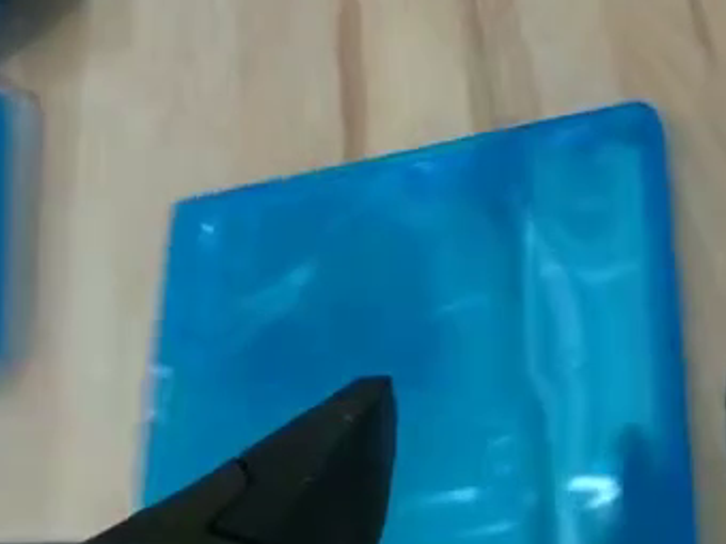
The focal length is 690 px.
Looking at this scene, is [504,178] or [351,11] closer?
[504,178]

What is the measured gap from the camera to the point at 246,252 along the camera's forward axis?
0.24 meters

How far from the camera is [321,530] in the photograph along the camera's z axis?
2.95 inches

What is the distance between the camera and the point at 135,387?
27.1 centimetres

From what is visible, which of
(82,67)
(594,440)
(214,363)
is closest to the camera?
(594,440)

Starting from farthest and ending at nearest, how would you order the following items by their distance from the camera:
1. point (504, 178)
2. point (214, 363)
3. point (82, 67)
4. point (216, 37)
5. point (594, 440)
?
point (82, 67)
point (216, 37)
point (214, 363)
point (504, 178)
point (594, 440)

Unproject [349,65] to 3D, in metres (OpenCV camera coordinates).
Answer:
(-0.004, -0.072, 0.246)

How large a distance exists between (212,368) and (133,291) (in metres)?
0.06

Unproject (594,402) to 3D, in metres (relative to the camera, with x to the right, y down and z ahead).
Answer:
(0.057, 0.032, 0.162)

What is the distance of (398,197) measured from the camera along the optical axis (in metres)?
0.21

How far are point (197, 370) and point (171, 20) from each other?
0.16 meters

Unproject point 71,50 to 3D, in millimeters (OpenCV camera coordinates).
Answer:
(-134, -104, 354)

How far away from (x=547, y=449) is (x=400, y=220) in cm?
8.0

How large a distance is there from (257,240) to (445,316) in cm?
7.9

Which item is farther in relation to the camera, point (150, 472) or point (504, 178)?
point (150, 472)

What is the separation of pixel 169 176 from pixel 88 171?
0.172ft

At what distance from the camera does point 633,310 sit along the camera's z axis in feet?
0.53

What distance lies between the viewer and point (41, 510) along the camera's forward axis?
0.29 m

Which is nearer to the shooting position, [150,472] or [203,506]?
[203,506]

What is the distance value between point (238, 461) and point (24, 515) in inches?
9.93

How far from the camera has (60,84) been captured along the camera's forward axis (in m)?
0.35

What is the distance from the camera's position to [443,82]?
221 mm

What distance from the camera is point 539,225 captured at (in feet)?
0.59
